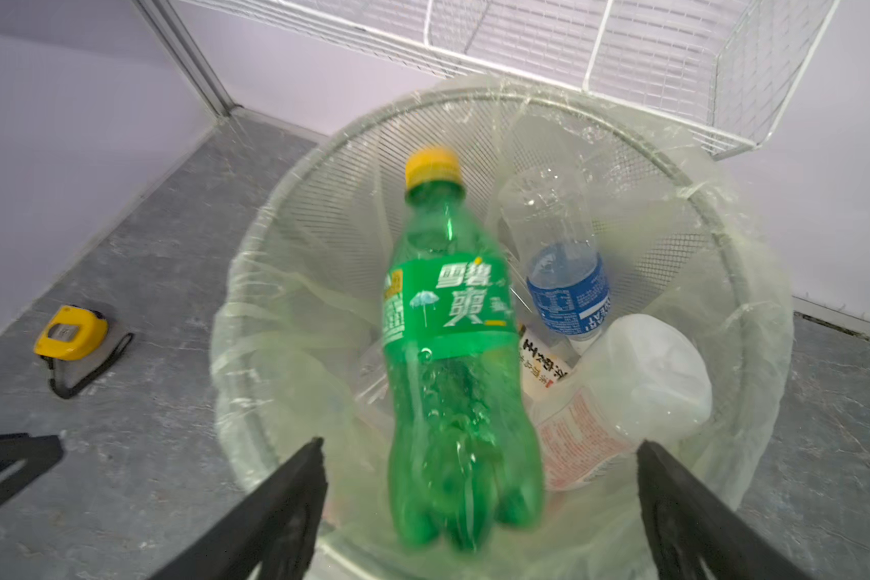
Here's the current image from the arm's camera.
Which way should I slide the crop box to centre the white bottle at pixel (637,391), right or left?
right

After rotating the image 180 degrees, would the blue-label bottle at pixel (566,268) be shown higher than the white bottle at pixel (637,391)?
no

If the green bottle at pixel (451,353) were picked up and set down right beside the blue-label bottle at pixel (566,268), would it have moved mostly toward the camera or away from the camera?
away from the camera

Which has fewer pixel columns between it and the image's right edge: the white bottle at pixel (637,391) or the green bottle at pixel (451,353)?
the white bottle

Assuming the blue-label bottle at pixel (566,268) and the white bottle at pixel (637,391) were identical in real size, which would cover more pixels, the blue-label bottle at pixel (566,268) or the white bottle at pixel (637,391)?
the white bottle

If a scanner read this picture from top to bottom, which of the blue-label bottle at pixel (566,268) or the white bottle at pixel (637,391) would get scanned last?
the white bottle

